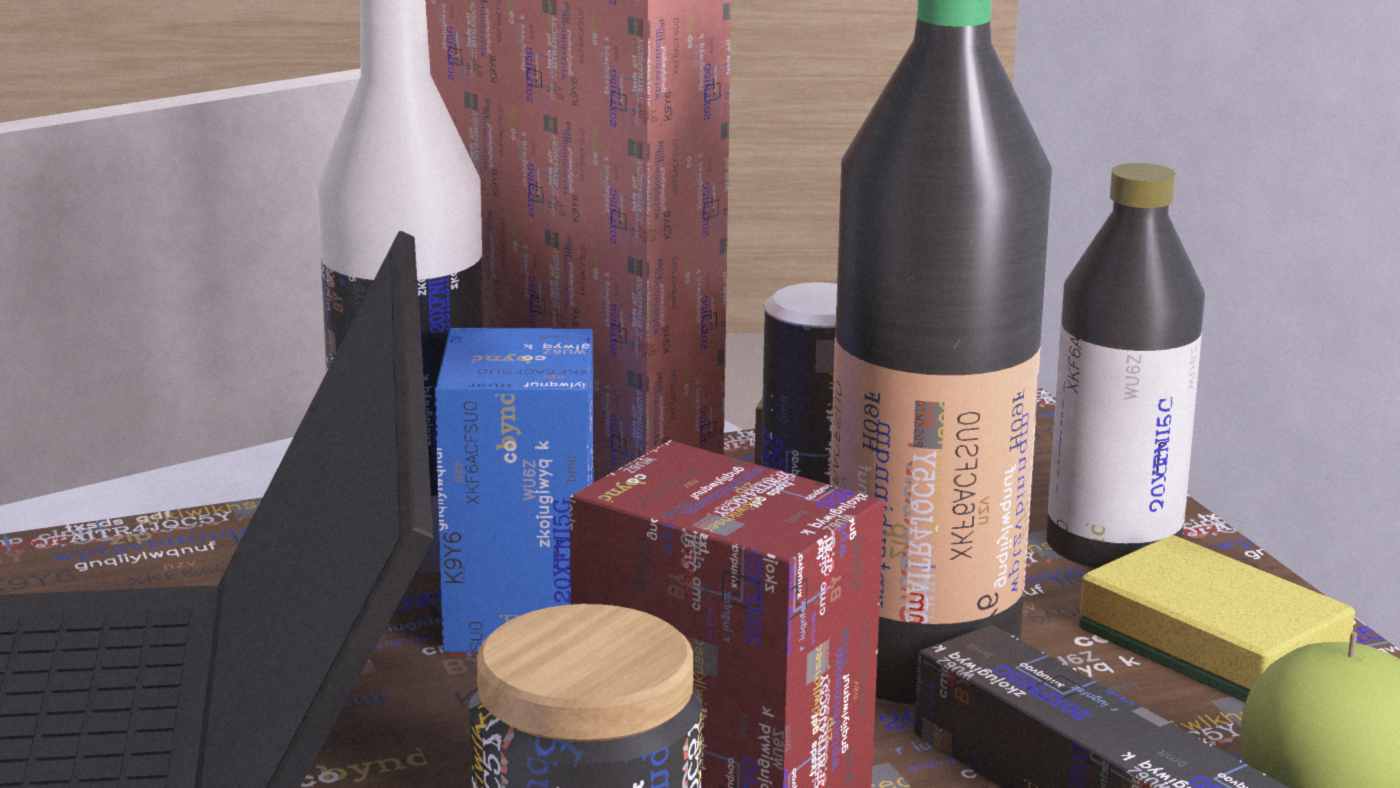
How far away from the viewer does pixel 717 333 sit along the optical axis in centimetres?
119.8

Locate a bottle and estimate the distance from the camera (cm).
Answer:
[1126,379], 118.3 cm

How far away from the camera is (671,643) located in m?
0.816

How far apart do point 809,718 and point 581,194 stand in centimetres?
35.1

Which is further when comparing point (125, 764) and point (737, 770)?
point (125, 764)

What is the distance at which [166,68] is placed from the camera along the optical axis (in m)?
3.553

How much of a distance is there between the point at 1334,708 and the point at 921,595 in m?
0.188

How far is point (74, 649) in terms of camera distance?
1.106 metres

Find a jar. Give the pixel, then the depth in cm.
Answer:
[585, 702], 78.0 cm

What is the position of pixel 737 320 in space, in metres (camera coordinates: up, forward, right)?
(0.109, 3.725, 0.056)

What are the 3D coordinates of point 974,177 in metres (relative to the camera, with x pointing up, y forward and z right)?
(0.087, 1.008, 0.111)

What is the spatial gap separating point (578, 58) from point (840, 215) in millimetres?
167

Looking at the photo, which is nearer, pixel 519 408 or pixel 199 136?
pixel 519 408

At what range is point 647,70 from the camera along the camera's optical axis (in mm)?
1114

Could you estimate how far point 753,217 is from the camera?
3.666 meters

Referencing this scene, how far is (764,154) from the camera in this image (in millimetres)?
3630

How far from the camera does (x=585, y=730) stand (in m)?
0.782

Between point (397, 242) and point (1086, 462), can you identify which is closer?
point (397, 242)

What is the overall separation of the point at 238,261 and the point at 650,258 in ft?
1.322
